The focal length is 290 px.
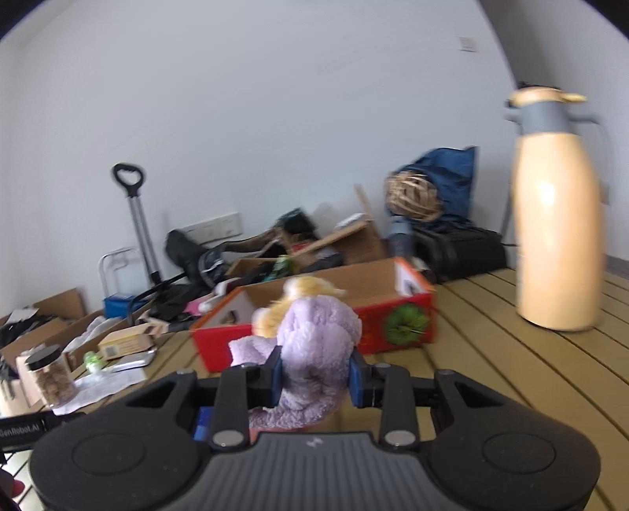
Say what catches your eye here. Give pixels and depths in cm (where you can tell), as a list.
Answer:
- red box [397,322]: 35.1 cm
- tall beige thermos [558,220]: 25.3 cm
- yellow plush toy [303,291]
- purple plush toy [315,354]: 12.0 cm

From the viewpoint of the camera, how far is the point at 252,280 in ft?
2.40

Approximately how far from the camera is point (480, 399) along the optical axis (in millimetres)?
72

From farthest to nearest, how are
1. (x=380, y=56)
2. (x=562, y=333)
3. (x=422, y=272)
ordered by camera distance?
(x=380, y=56)
(x=422, y=272)
(x=562, y=333)

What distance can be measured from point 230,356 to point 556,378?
0.41m

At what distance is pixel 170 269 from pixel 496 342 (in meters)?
1.20

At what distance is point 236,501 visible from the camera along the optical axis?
38 millimetres

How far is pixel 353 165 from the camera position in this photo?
3.499 ft

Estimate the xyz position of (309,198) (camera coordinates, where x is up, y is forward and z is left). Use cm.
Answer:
(33.0, 110.0, 2.7)

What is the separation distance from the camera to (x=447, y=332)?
377mm

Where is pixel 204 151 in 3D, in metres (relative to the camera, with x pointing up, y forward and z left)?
(0.544, 1.053, 0.461)

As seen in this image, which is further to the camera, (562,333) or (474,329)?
(474,329)

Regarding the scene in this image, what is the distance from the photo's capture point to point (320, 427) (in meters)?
0.25

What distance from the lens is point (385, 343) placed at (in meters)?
0.36

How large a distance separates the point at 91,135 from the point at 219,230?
3.046ft

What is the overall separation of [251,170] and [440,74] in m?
0.94

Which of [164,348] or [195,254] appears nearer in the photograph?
[164,348]

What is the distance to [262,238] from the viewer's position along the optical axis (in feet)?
3.42
